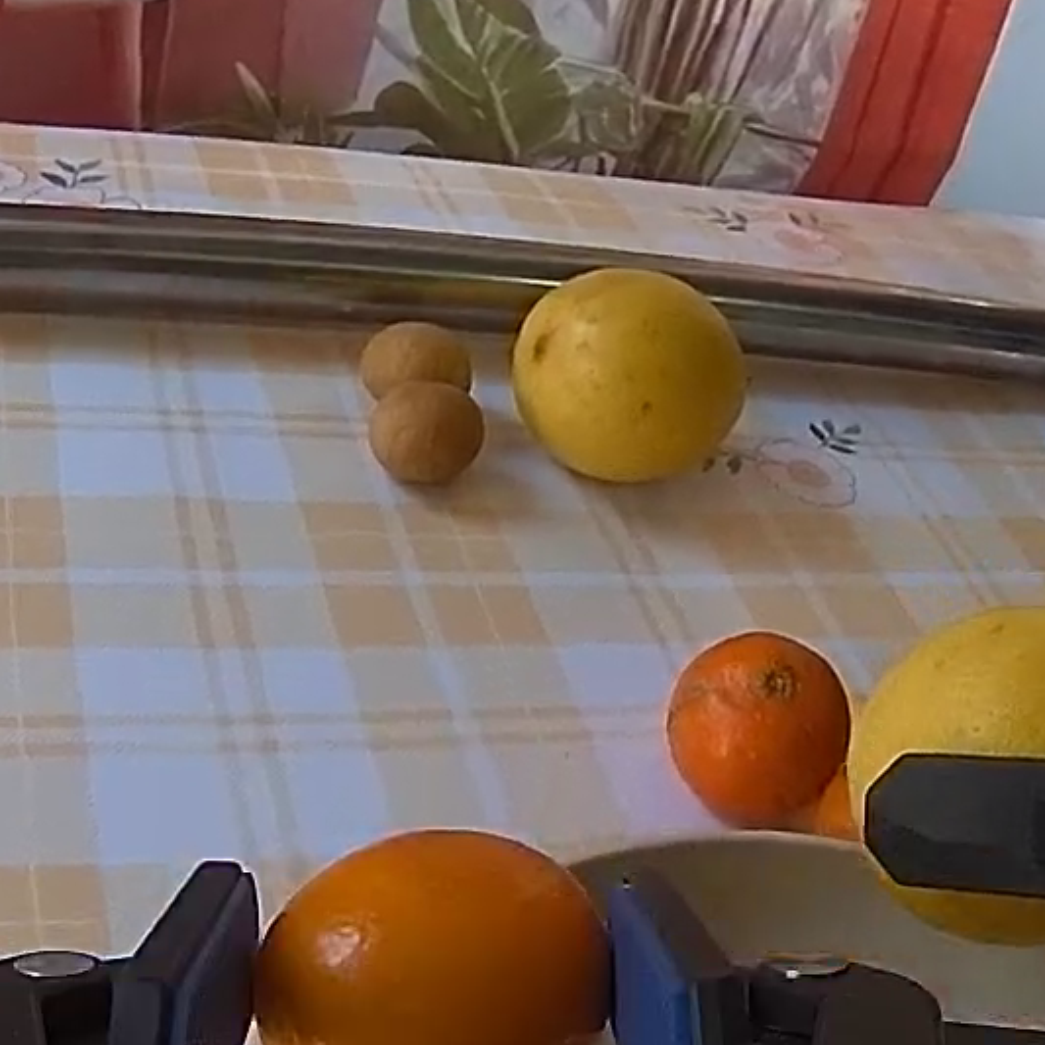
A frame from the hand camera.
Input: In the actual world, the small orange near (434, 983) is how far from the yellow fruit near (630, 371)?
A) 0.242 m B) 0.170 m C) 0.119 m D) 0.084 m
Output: A
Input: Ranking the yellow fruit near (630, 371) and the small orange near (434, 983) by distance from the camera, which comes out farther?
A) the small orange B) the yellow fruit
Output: B
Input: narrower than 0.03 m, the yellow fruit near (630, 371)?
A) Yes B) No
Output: B
